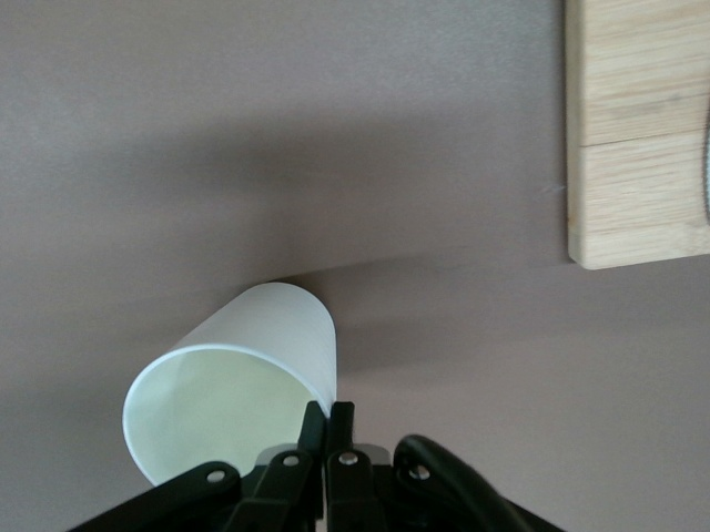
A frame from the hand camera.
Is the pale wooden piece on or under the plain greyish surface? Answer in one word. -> On
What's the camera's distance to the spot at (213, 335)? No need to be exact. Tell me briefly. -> The depth of the spot at (213, 335) is 14 cm.
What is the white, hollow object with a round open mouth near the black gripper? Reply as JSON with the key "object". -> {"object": "cup"}
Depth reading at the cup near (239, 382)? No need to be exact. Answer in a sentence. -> The z-distance from the camera to the cup near (239, 382) is 20 cm.
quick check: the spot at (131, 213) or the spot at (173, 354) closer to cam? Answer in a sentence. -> Of the spot at (131, 213) and the spot at (173, 354), the lower depth value goes to the spot at (173, 354).
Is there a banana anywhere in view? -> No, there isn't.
